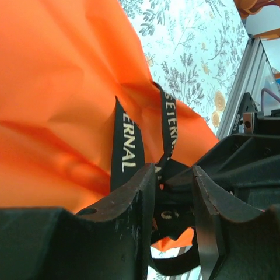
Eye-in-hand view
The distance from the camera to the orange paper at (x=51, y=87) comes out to six inches.
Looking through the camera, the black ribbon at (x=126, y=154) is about seven inches away.
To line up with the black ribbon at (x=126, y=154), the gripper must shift left.
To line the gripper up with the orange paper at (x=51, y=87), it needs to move three inches to the left.
